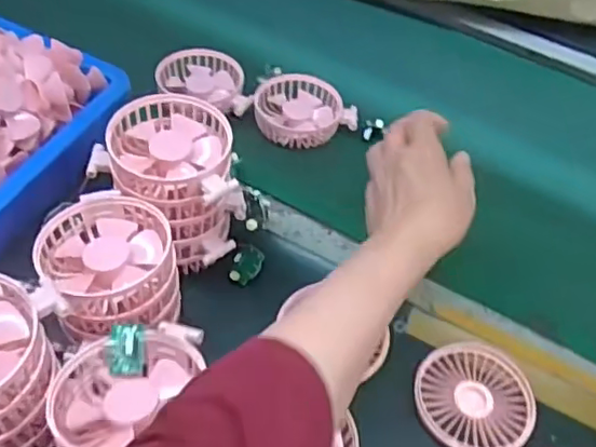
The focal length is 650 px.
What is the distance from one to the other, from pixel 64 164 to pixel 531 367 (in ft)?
1.365

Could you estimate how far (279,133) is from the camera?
65.5 centimetres

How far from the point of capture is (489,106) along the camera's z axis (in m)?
0.709

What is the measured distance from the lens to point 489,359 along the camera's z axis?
1.674 feet

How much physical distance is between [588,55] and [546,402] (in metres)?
0.489

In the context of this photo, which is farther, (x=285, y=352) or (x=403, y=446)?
(x=403, y=446)

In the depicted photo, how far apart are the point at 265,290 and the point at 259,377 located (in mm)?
221

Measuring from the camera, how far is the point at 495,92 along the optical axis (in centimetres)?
72.5

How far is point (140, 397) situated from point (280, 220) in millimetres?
243

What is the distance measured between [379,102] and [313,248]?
21.3cm

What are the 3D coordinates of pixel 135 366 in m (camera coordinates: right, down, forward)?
(-0.099, 0.087, 0.396)

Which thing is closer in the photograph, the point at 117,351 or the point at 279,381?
the point at 279,381

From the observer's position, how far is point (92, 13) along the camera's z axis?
80.8cm

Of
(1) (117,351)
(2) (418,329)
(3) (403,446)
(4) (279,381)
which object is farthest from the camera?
(2) (418,329)

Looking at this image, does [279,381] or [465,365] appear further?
[465,365]

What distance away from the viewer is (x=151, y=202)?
465mm

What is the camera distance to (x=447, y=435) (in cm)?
46.2

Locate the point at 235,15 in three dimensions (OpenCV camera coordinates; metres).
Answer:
(-0.078, -0.260, 0.812)

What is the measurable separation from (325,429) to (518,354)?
24.8 centimetres

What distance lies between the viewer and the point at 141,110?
508 millimetres

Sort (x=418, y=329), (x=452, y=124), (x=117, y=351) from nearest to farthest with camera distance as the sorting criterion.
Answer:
(x=117, y=351) → (x=418, y=329) → (x=452, y=124)

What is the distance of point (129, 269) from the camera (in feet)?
1.429

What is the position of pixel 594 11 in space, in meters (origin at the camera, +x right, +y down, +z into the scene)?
(0.361, -0.258, 0.789)
